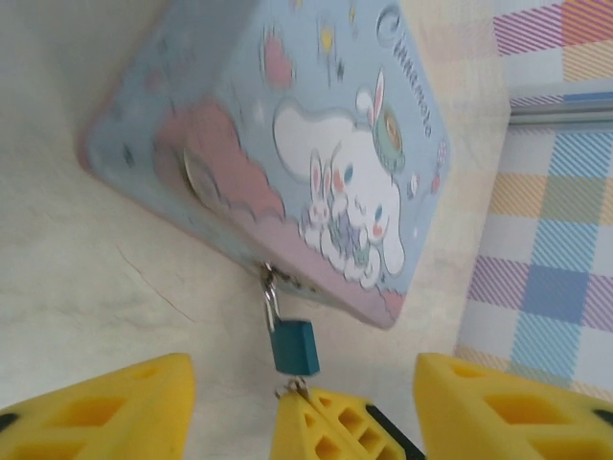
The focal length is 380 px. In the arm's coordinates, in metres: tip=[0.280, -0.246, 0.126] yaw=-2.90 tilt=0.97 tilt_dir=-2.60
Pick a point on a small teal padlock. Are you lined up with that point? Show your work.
Small teal padlock: pixel (292, 335)
Going straight down, the gripper lands at: (90, 286)
Offset right in the image: about 0.061 m
Offset up in the image: about -0.031 m
Image right, in the arm's axes = (cos(yaw), sin(yaw)) = (cos(-2.90), sin(-2.90)) = (-0.971, -0.239)
Image up, in the arm's axes = (-sin(yaw), cos(yaw)) = (0.239, -0.971)
Move = offset right * image right + offset up * image up = 0.061 * (-0.971, -0.239) + (-0.031) * (0.239, -0.971) = (-0.067, 0.016) m
Goal = tip + move = (0.280, -0.246) + (-0.067, 0.016) = (0.213, -0.230) m
Length of the move = sqrt((-0.067)^2 + 0.016^2) = 0.069 m
Lined up (within 0.02 m)? 0.069 >= 0.02, so no
